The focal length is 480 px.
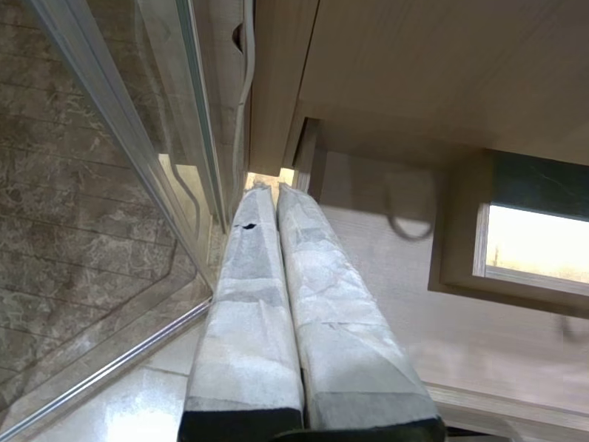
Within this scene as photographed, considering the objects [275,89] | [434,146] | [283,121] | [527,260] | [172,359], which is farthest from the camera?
[172,359]

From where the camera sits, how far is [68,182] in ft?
3.27

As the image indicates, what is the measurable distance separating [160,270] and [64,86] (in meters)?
0.49

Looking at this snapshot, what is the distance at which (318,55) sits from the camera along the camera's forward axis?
19.54 inches

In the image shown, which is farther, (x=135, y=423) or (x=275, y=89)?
(x=135, y=423)

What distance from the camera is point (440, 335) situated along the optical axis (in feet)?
2.58

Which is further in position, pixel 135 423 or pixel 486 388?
pixel 135 423

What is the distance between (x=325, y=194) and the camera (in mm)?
811

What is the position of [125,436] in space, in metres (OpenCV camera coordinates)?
(-0.335, 0.425, 0.901)

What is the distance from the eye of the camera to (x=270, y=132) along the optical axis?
0.69 metres

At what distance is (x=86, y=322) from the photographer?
92.8 cm

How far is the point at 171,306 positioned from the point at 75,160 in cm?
39.2

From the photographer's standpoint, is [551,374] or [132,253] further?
[132,253]

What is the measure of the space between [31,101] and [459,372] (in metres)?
1.03

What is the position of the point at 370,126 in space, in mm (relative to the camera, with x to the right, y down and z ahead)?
(96, -124, 652)

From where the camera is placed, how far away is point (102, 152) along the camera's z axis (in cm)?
102.3

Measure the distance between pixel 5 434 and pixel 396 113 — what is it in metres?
0.89

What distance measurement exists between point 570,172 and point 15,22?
48.15 inches

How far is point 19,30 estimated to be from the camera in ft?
3.52

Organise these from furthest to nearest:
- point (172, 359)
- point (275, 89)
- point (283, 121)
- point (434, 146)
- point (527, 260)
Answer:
point (172, 359) > point (527, 260) > point (434, 146) > point (283, 121) > point (275, 89)

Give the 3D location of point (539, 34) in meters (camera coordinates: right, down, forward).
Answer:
(0.200, -0.155, 0.428)

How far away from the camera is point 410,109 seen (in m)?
0.58

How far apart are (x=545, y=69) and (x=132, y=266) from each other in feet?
2.60
